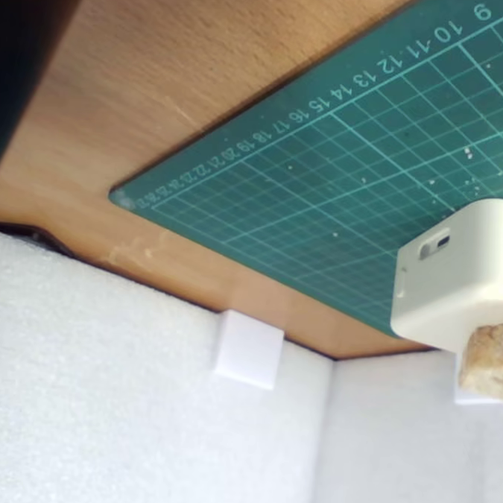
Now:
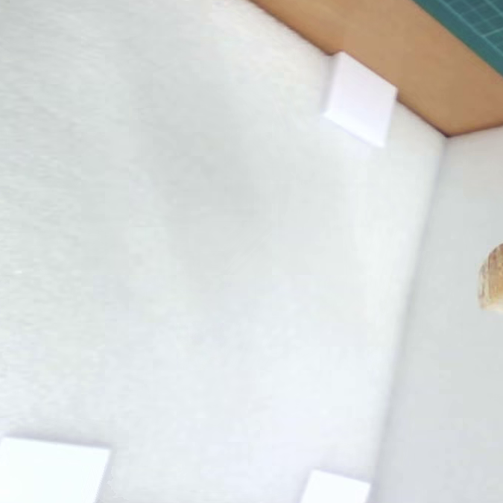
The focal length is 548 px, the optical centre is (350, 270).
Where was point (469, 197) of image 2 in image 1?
[359, 424]
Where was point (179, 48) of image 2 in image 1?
[67, 341]
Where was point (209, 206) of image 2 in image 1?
[95, 492]
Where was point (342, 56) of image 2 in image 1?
[230, 313]
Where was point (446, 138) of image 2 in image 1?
[334, 361]
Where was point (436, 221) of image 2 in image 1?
[331, 448]
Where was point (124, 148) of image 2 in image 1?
[6, 454]
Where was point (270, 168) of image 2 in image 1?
[160, 435]
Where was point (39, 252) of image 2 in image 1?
out of view
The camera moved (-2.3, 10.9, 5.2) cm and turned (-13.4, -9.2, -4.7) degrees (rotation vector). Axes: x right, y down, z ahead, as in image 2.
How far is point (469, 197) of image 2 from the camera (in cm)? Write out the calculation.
Same point in image 1: (359, 424)
Lens distortion: small
Corrected for the turn = (359, 424) rotated by (13.4, 9.2, 4.7) degrees = (439, 297)
Parallax in y = 297 − 197 = 100 px
Pixels from centre = 297 − 270 = 27 px
Depth = (focal length × move down − pixels from centre × move ahead) / parallax = (548 × 10.9 − 27 × 5.2) / 100 = (5973.2 − 140.4) / 100 = 5832.8 / 100 = 58.3 cm
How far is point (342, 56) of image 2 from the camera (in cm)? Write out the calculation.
Same point in image 1: (230, 313)
Lens distortion: small
Corrected for the turn = (230, 313) rotated by (13.4, 9.2, 4.7) degrees = (322, 178)
Parallax in y = 178 − 56 = 122 px
Pixels from centre = 178 − 270 = -92 px
Depth = (focal length × move down − pixels from centre × move ahead) / parallax = (548 × 10.9 − (-92) × 5.2) / 122 = (5973.2 − (-478.4)) / 122 = 6451.6 / 122 = 52.9 cm
